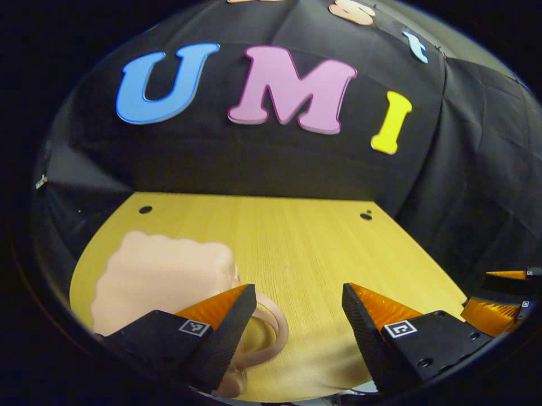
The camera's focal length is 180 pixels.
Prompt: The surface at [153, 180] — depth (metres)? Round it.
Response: 0.58 m

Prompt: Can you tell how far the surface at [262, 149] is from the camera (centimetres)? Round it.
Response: 55 cm

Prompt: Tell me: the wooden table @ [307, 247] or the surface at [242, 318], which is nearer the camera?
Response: the surface at [242, 318]

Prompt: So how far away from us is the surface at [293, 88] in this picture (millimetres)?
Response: 416 mm

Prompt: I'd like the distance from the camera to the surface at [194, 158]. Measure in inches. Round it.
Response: 21 in

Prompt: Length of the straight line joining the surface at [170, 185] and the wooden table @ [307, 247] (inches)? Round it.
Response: 21 in

